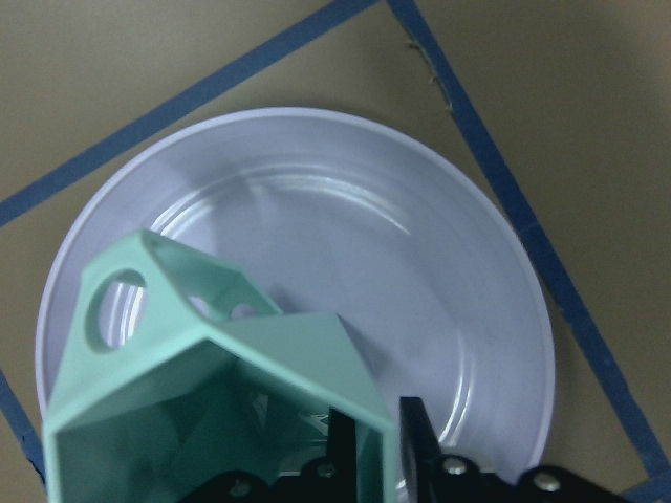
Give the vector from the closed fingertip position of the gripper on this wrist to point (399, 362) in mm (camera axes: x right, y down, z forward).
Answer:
(13, -13, 41)

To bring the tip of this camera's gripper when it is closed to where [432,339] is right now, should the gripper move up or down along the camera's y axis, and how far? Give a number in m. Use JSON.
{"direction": "up", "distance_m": 0.022}

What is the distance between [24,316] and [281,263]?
0.123 m

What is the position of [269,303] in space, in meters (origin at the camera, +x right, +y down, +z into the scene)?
(-0.028, 0.020, 0.198)

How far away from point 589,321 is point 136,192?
190 mm

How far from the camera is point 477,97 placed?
7.86 inches

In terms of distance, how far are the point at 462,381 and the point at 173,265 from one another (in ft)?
0.400

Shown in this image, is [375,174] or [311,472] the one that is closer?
[311,472]

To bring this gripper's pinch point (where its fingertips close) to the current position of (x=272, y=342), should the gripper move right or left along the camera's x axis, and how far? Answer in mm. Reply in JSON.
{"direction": "left", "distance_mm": 28}

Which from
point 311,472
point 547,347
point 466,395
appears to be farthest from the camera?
point 466,395

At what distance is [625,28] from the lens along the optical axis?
0.635 feet

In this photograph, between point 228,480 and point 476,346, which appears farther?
point 476,346

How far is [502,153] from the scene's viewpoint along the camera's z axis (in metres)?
0.200

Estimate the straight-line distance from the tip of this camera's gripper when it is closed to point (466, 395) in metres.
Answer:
0.053

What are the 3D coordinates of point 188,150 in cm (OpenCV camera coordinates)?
(-5.8, -4.0, 18.7)

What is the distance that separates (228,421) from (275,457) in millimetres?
28

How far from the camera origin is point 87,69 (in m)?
0.213

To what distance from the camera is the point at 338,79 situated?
0.204 m

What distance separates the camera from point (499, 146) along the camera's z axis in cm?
20.0

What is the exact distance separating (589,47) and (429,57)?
64mm

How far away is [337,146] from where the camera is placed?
18.6cm

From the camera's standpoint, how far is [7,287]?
0.726 feet

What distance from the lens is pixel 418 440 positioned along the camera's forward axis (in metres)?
0.129

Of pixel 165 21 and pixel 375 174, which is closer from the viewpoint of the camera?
pixel 375 174

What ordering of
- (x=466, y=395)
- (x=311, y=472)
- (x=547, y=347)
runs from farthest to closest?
(x=466, y=395), (x=547, y=347), (x=311, y=472)

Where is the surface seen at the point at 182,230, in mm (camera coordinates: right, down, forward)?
(-65, -10, 204)

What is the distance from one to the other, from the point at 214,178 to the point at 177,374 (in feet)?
0.282
